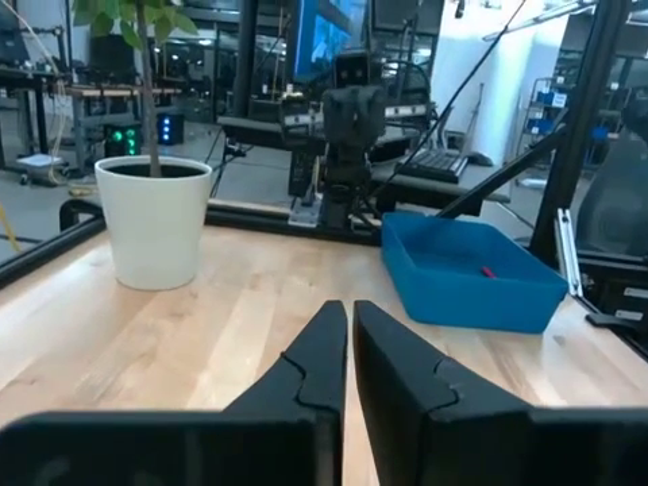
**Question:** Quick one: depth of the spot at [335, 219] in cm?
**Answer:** 77.5

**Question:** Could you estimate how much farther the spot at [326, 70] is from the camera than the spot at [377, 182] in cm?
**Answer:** 18.8

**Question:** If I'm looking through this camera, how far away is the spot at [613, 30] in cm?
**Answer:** 64.5

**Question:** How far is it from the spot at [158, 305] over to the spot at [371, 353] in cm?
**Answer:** 44.1

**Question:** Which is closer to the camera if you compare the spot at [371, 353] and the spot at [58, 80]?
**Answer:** spot at [371, 353]

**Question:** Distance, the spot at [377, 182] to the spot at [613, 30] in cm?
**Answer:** 53.5

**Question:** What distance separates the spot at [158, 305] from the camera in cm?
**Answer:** 47.8

